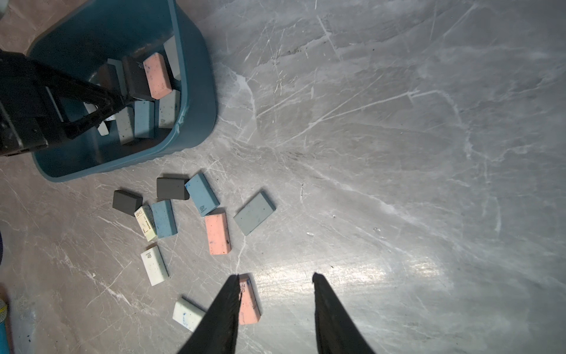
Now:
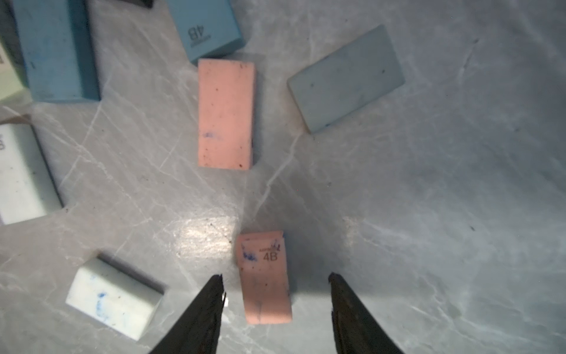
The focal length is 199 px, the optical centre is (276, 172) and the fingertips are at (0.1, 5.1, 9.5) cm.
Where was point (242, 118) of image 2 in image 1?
[221, 234]
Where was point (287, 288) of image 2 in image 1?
[252, 305]
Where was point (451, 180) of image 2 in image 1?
[313, 244]
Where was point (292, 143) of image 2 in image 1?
[244, 238]
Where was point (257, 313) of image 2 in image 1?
[242, 318]
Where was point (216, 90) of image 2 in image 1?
[211, 226]
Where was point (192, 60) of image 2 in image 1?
[202, 216]
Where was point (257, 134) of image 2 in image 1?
[230, 237]
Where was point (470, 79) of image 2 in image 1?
[305, 199]
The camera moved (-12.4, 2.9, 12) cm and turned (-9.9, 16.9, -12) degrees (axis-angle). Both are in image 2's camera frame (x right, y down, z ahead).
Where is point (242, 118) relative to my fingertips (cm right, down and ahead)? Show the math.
In image 1: (221, 234)
Lens distortion: small
Corrected for the turn = (221, 234) rotated by (9.9, -16.9, 12) degrees = (144, 184)
Disparity in x = 144 - 242 = -98 px
Pixels from centre = 144 - 276 = -132 px
Depth = (focal length * move right - pixels from centre * move ahead) / disparity = (199 * (-12.4) - (-132) * 12) / (-98) = (-2467.6 - (-1584)) / (-98) = -883.6 / (-98) = 9.0 cm
Right of the camera ≈ -1.6 cm
Down from the camera ≈ -2.3 cm
Offset = (right, down, depth) - fingertips = (-1.6, -2.3, 9.0) - (0.1, 5.1, 9.5) = (-1.7, -7.4, -0.5) cm
Would closing now pinch that exact spot? no
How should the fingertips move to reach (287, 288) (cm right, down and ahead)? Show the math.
In image 1: (252, 305)
Lens distortion: small
Corrected for the turn = (252, 305) rotated by (9.9, -16.9, 12) degrees = (169, 257)
Disparity in x = 169 - 287 = -118 px
Pixels from centre = 169 - 276 = -107 px
Depth = (focal length * move right - pixels from centre * move ahead) / disparity = (199 * (-12.4) - (-107) * 12) / (-118) = (-2467.6 - (-1284)) / (-118) = -1183.6 / (-118) = 10.0 cm
Right of the camera ≈ 0.5 cm
Down from the camera ≈ 5.4 cm
Offset = (right, down, depth) - fingertips = (0.5, 5.4, 10.0) - (0.1, 5.1, 9.5) = (0.4, 0.3, 0.5) cm
Would closing now pinch that exact spot? yes
